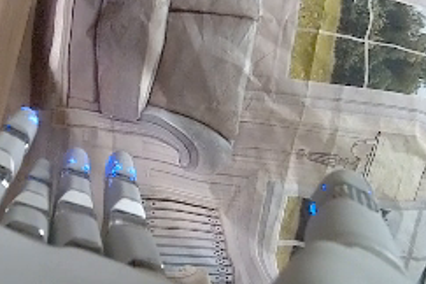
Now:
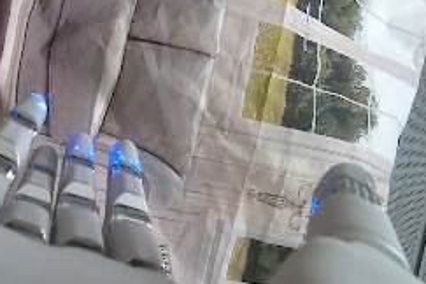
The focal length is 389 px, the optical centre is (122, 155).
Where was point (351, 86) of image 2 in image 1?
[408, 35]
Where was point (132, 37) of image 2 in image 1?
[173, 9]
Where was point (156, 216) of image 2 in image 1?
[206, 181]
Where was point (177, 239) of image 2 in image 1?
[228, 202]
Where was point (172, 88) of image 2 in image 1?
[216, 55]
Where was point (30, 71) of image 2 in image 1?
[79, 52]
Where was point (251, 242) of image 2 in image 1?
[303, 202]
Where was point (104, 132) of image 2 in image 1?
[151, 104]
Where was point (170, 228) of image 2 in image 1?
[221, 192]
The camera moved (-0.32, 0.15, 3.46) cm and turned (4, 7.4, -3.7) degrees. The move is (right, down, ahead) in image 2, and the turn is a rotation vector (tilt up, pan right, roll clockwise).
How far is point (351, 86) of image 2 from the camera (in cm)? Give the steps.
Same point in image 1: (408, 35)
Lens distortion: small, but non-square pixels can throw off triangulation
Depth ≈ 68.1 cm
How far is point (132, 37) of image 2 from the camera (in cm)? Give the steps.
Same point in image 1: (173, 9)
Lens distortion: small, but non-square pixels can throw off triangulation
Depth ≈ 62.6 cm
